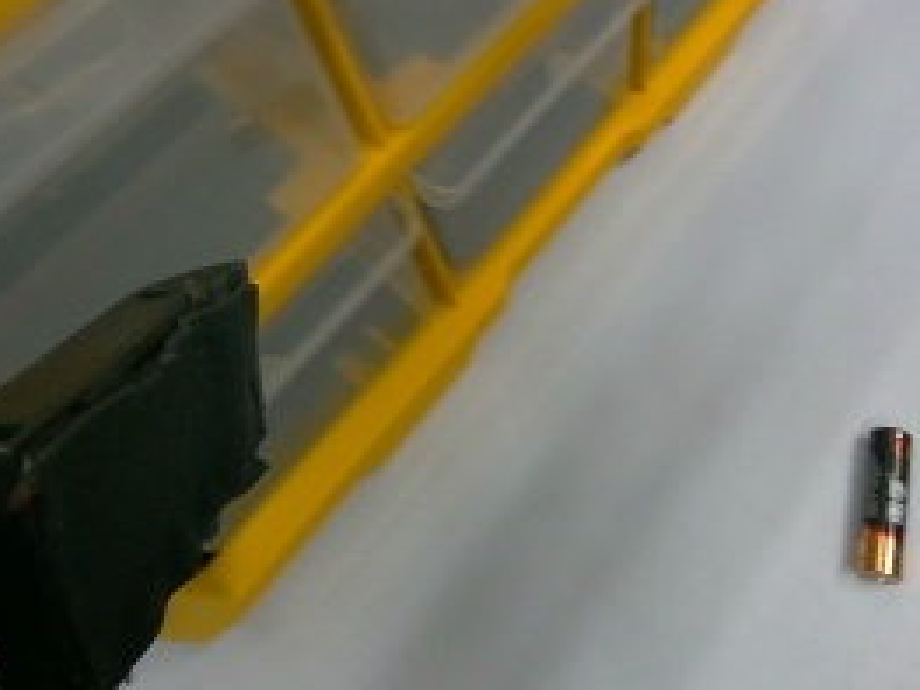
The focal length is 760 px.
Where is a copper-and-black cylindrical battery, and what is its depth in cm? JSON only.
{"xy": [890, 443], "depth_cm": 25.5}
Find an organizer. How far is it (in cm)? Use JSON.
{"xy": [134, 148], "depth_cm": 13.7}
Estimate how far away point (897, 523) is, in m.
0.245
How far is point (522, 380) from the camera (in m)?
0.287
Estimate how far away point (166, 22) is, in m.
0.120
